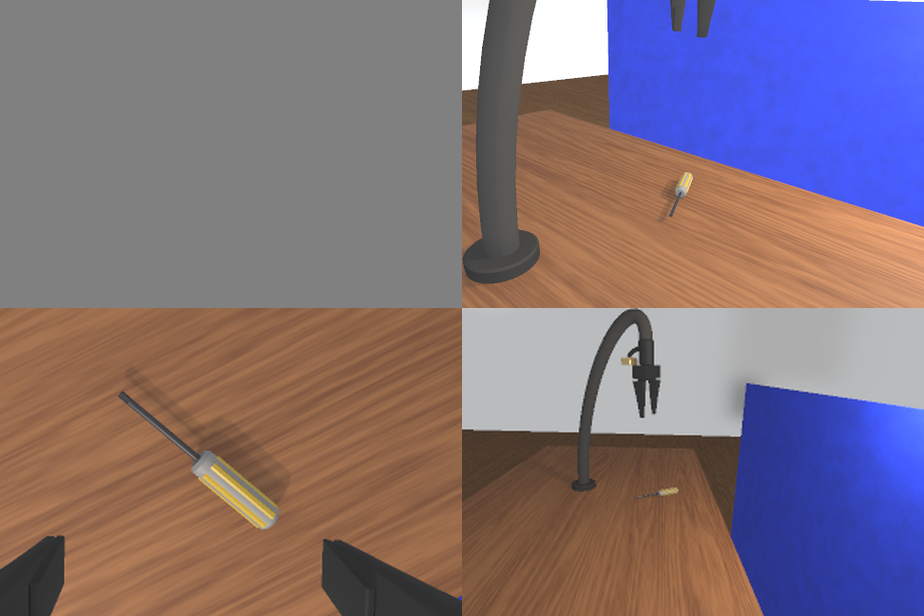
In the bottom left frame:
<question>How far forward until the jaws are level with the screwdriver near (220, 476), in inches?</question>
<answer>11.2 inches.</answer>
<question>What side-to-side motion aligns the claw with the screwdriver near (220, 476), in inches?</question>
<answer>Right by 1.5 inches.</answer>
